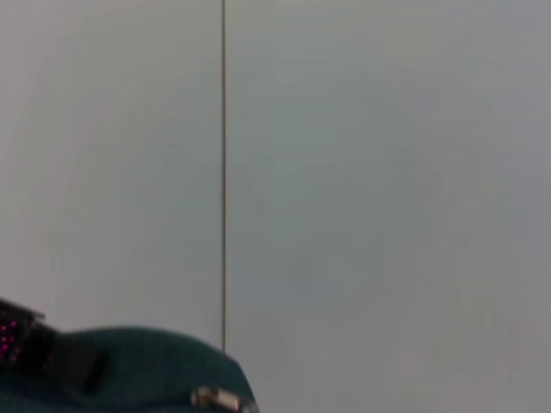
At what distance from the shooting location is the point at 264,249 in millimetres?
448

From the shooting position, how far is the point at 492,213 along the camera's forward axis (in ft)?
1.210

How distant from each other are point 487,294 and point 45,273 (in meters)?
0.418

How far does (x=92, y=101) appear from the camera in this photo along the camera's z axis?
519mm

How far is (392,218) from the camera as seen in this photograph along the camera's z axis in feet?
1.321

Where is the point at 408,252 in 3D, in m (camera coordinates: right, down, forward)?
(0.096, 0.034, 0.394)

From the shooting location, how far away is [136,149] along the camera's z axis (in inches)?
19.70

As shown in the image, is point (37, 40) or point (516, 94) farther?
point (37, 40)

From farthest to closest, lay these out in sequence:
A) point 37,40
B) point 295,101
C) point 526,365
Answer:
point 37,40 > point 295,101 > point 526,365

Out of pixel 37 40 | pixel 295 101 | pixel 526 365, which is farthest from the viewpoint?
pixel 37 40

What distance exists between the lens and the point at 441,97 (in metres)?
0.396

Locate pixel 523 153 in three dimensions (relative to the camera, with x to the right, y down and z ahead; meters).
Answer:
(0.169, -0.038, 0.365)

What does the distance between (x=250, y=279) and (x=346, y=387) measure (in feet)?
0.389

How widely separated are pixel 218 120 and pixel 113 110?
0.114 metres

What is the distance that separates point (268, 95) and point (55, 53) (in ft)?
0.794

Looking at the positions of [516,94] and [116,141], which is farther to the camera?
[116,141]

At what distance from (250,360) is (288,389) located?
4.1 centimetres

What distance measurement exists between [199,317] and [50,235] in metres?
0.186

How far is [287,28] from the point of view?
44.9 cm

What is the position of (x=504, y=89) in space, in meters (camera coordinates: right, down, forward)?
(0.160, -0.085, 0.377)

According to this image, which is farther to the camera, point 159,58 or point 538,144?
point 159,58

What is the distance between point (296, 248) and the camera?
0.436 m

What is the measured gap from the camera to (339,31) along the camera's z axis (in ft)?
1.416
